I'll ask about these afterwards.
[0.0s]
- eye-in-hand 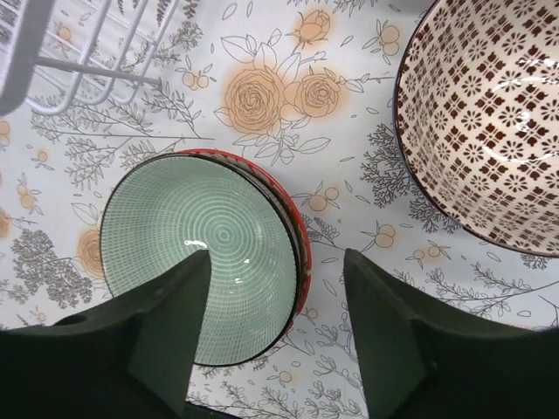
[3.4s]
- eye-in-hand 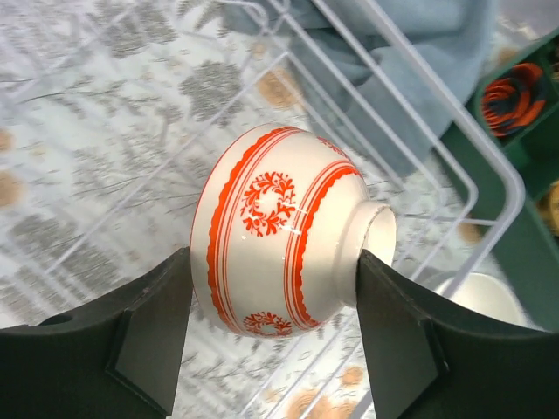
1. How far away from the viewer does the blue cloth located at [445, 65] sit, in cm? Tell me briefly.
27.4 cm, roughly.
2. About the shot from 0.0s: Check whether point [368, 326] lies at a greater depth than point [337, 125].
No
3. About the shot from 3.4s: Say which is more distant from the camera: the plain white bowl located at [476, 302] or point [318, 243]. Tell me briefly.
Probably the plain white bowl located at [476, 302].
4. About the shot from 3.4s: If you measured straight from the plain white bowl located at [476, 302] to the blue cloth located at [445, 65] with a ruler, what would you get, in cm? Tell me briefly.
Around 21.6 cm.
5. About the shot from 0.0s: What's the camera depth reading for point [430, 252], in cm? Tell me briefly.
Around 20.9 cm.
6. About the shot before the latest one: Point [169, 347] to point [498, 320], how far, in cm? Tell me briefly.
19.9 cm
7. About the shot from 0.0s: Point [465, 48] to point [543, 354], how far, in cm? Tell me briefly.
I get 15.9 cm.
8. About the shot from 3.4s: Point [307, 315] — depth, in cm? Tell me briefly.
Approximately 14.3 cm.
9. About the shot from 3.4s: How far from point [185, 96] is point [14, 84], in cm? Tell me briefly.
Roughly 13.4 cm.
